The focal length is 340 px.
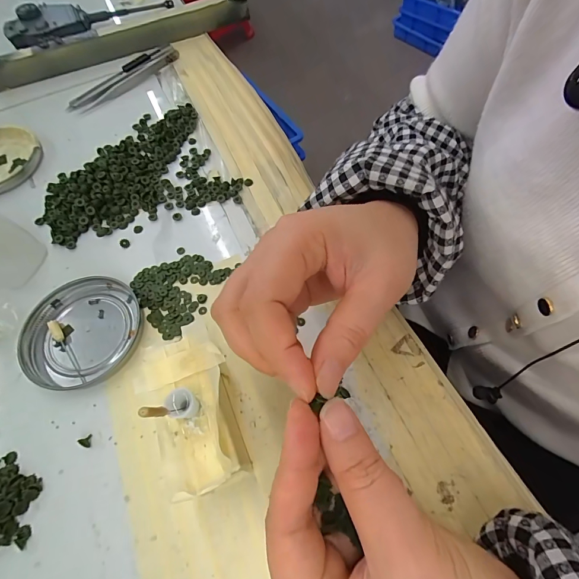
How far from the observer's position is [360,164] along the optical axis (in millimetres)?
189

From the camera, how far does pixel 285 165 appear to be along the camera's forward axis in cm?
29.9

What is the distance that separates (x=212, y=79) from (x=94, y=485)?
36.7cm

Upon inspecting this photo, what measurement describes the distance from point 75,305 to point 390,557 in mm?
250

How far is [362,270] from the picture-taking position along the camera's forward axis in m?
0.159

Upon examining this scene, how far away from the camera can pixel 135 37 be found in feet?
1.284

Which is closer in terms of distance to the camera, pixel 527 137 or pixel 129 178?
pixel 527 137

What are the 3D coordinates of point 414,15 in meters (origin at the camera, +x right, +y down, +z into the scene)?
(0.583, -1.265, 1.571)

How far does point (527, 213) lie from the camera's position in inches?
7.49

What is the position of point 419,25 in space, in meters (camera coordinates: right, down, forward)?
(0.597, -1.210, 1.559)

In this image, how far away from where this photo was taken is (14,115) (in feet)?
1.170

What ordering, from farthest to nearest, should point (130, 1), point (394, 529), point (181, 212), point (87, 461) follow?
1. point (130, 1)
2. point (181, 212)
3. point (87, 461)
4. point (394, 529)

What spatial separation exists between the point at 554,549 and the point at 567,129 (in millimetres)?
182

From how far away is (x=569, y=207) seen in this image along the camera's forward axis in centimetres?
17.3

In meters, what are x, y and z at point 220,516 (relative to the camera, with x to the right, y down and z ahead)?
(-0.037, 0.124, 0.190)

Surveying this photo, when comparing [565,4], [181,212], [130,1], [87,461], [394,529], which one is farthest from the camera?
[130,1]

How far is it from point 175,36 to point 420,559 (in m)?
0.510

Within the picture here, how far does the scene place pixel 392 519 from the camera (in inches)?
4.53

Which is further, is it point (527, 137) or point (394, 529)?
point (527, 137)

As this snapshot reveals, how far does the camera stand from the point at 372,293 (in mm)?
152

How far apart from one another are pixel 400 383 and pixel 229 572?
0.137m

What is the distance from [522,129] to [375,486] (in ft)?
0.657

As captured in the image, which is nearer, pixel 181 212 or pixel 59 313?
pixel 59 313
